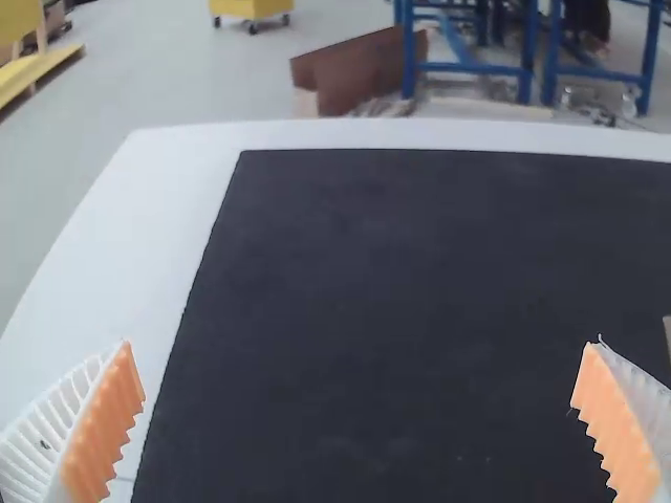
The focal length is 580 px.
Question: Identify the one closer to the camera: pixel (637,409) or pixel (571,66).
a: pixel (571,66) b: pixel (637,409)
Answer: b

Question: Depth to pixel (74,299), please.
a: 12.9 in b: 25.7 in
Answer: b

Question: Could you tell me how far apart pixel (571,66) and pixel (637,409) really are?
a: 133.2 in b: 72.5 in
Answer: a

Question: What distance is there between pixel (456,373) and pixel (596,101)?
a: 180.8 in b: 120.7 in
Answer: b

Question: Which is the more faraway one, pixel (456,373) or pixel (596,101)?
a: pixel (596,101) b: pixel (456,373)
Answer: a

Question: Range to pixel (510,278)?
a: 41.8 in b: 101.6 in c: 65.2 in d: 26.8 in
Answer: d

